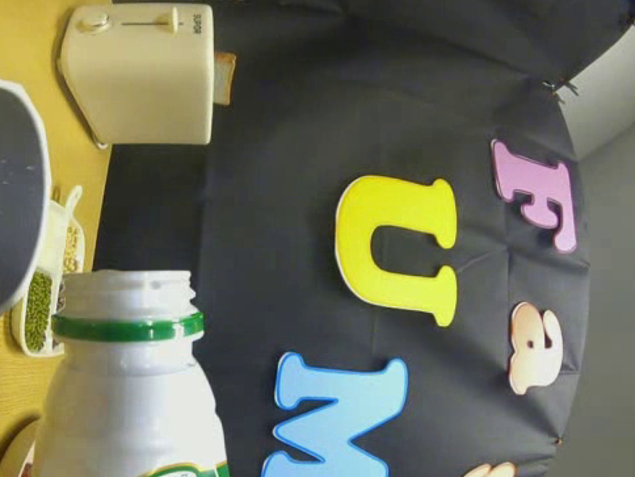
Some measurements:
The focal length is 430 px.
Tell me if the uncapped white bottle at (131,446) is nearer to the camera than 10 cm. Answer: yes
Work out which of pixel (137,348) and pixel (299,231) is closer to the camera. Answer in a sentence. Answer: Comparing pixel (137,348) and pixel (299,231), the smaller distance from the camera belongs to pixel (137,348).
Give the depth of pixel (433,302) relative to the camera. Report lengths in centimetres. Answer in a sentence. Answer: Pixel (433,302) appears at a camera distance of 79.8 cm.
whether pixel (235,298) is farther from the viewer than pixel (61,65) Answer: yes
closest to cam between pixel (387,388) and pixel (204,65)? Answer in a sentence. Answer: Checking pixel (387,388) against pixel (204,65), the one with less depth is pixel (204,65).
